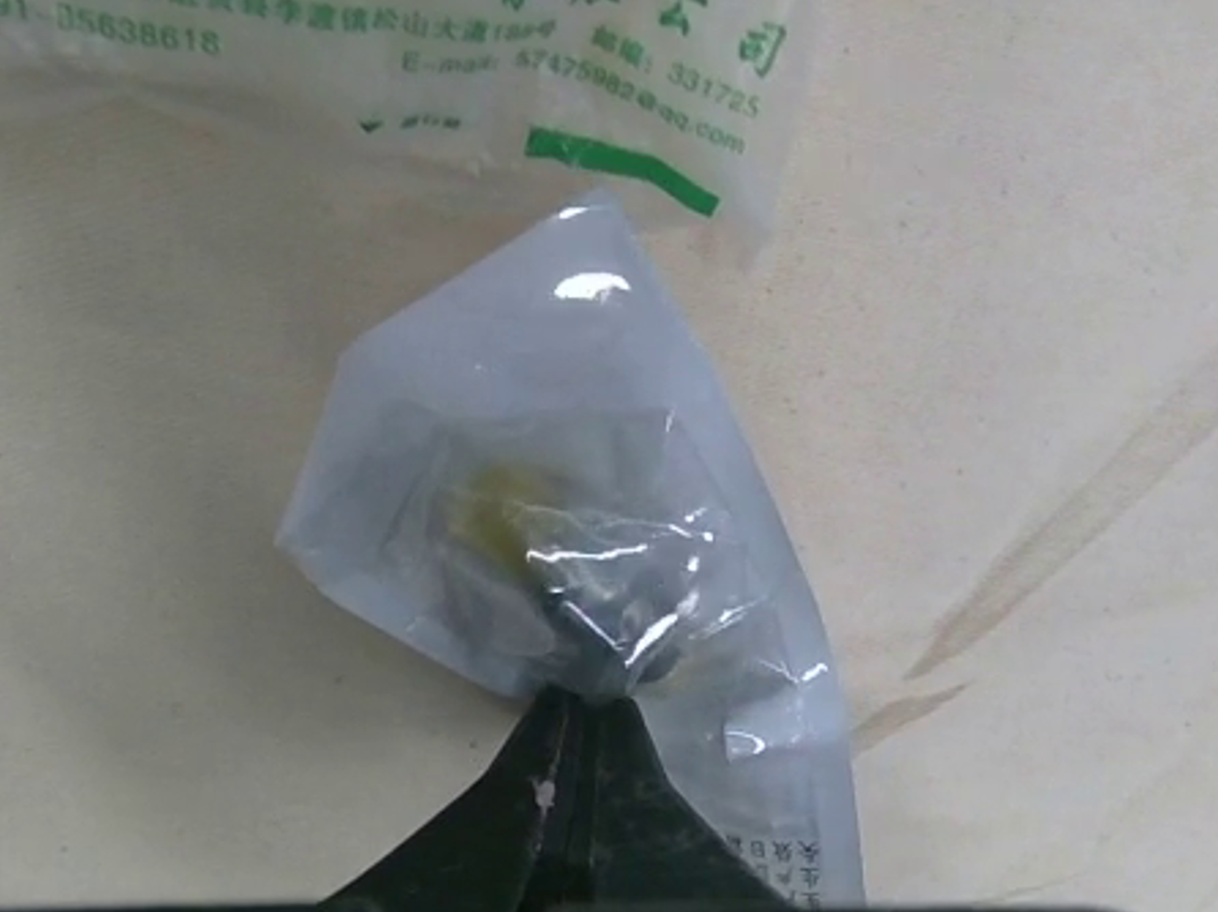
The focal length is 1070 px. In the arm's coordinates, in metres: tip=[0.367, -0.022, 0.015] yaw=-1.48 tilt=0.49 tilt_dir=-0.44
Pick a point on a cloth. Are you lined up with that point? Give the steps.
Cloth: at (1104, 353)
Going straight down, the gripper lands at: (587, 712)
Offset right in the image ≈ 0.073 m
Offset up in the image ≈ 0.047 m
Image right, in the arm's axes = (cos(yaw), sin(yaw)) = (cos(-1.48), sin(-1.48)) = (0.091, -0.996)
Image up, in the arm's axes = (-sin(yaw), cos(yaw)) = (0.996, 0.091)
Move = offset right × image right + offset up × image up = 0.073 × (0.091, -0.996) + 0.047 × (0.996, 0.091) = (0.053, -0.068) m
Target = tip + move = (0.367, -0.022) + (0.053, -0.068) = (0.420, -0.090) m
Distance to move = √(0.053² + (-0.068)²) = 0.086 m
Lined up (within 0.02 m)? 0.086 ≥ 0.02, so no
